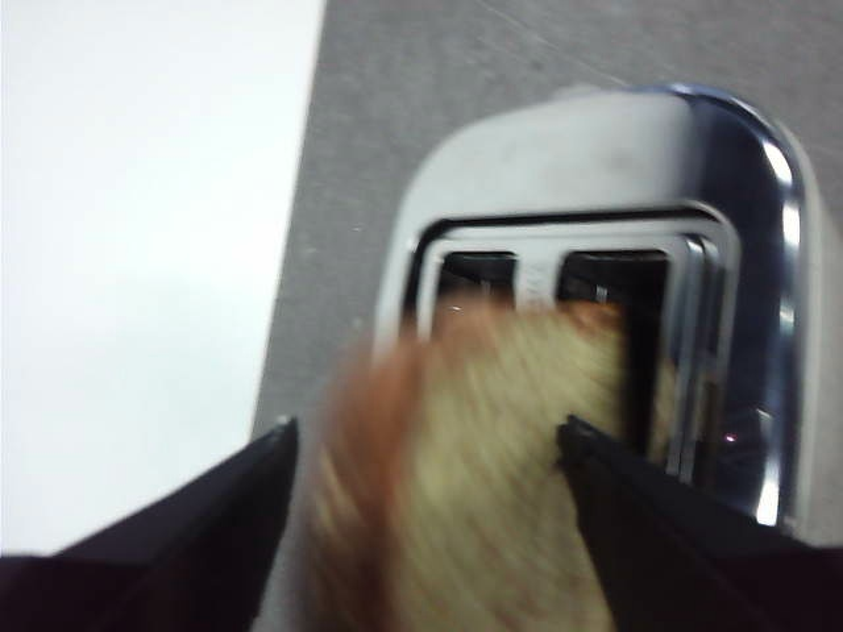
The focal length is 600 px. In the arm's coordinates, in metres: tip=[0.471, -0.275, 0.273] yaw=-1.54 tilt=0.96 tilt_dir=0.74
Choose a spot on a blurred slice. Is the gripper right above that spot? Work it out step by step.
Blurred slice: at (461, 475)
Going straight down, the gripper lands at: (529, 448)
Gap right in the picture ≈ -0.013 m
Gap up in the picture ≈ -0.007 m
Picture right, in the arm's axes = (cos(yaw), sin(yaw)) = (cos(-1.54), sin(-1.54)) = (0.031, -1.000)
Picture up, in the arm's axes = (-sin(yaw), cos(yaw)) = (1.000, 0.031)
Move = gap right × picture right + gap up × picture up = -0.013 × (0.031, -1.000) + (-0.007) × (1.000, 0.031) = (-0.007, 0.013) m
Goal = tip + move = (0.471, -0.275) + (-0.007, 0.013) = (0.464, -0.262) m
Distance to move = √((-0.007)² + 0.013²) = 0.015 m
Lined up (within 0.02 m)? 0.015 < 0.02, so yes
